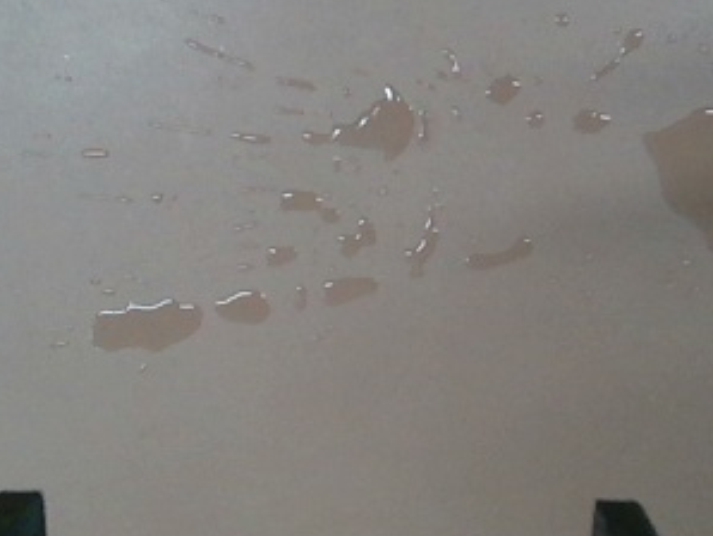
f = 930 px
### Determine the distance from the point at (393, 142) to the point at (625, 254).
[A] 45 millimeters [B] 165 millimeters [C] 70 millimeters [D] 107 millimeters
B

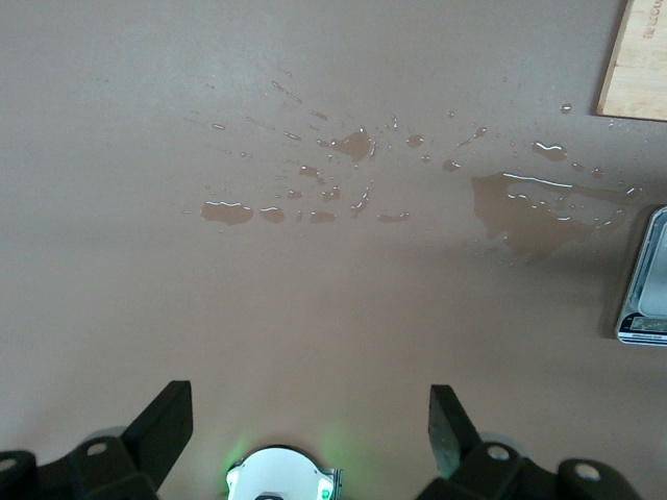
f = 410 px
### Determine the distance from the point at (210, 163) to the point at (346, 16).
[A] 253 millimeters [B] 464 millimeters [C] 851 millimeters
A

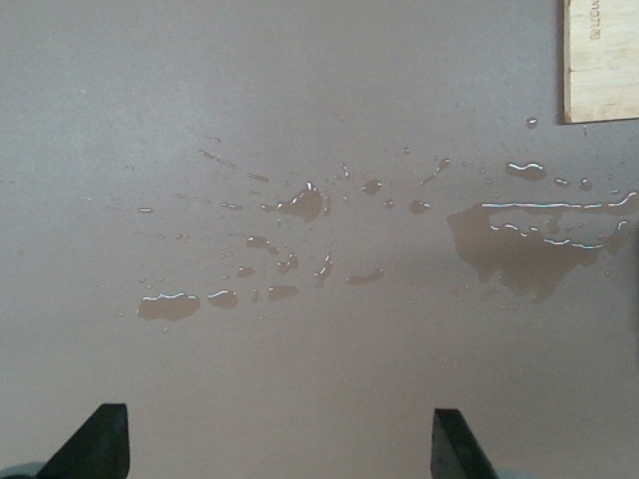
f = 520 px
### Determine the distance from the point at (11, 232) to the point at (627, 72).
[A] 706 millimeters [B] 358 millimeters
A

